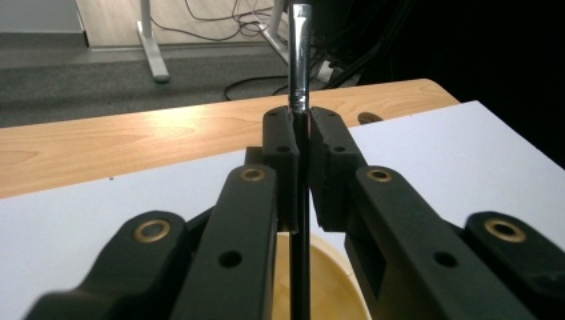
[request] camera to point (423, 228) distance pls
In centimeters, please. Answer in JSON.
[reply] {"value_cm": 6.1}
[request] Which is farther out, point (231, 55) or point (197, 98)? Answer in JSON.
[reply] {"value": "point (231, 55)"}
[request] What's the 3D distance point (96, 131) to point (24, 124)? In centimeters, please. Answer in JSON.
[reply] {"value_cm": 105.7}
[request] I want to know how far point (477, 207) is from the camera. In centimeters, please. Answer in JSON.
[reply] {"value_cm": 33.9}
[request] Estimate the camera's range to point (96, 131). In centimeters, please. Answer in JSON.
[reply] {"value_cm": 29.8}
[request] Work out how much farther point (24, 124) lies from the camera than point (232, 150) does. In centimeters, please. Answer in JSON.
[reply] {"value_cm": 71.3}
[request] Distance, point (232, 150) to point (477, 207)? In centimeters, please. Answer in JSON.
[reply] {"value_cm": 29.5}
